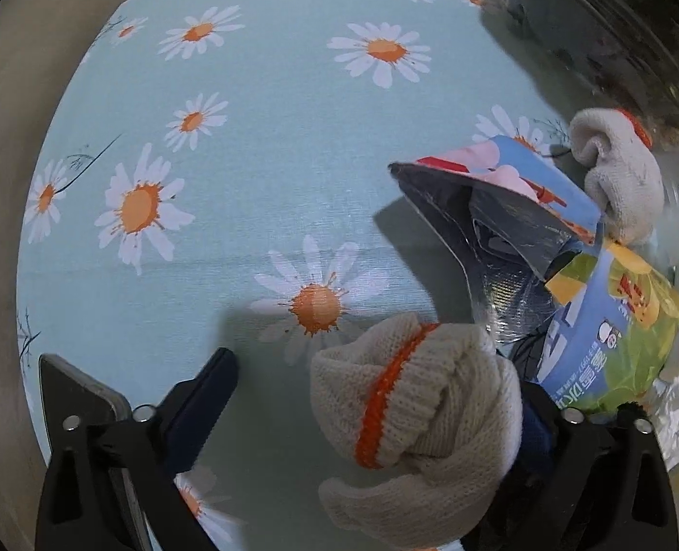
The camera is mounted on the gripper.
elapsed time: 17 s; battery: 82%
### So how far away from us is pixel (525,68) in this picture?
Depth: 13.7 centimetres.

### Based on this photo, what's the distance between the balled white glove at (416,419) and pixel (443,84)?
Somewhere around 16.0 centimetres.

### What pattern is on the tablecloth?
It has white daisies with orange centers.

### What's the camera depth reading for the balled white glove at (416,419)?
Approximately 7.2 centimetres.

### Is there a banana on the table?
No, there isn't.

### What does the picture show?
A dark gripper reaches over a light blue, flower-patterned table with bunched white knitted items and colorful packaging on it.

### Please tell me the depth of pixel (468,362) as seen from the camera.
I'd estimate 7.2 centimetres.

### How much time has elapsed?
17 seconds have elapsed.

